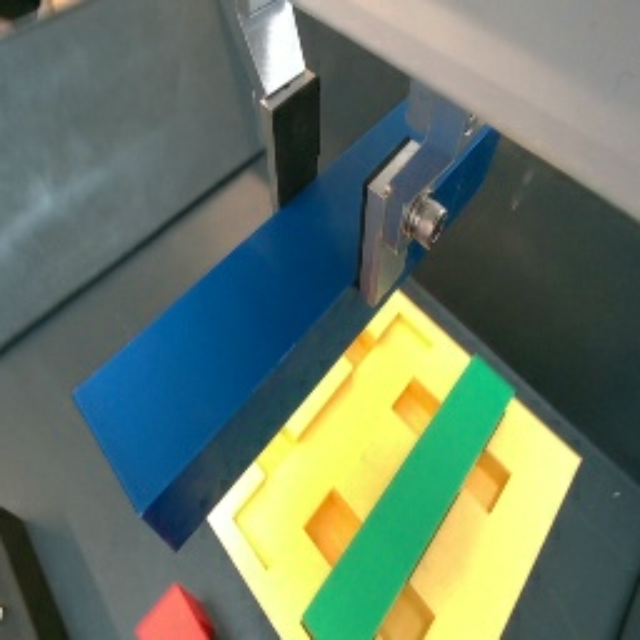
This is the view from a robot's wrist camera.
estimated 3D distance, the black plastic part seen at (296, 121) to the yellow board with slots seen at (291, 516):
9.0 inches.
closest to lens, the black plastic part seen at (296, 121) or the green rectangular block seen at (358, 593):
The black plastic part.
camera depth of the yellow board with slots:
11.7 inches.
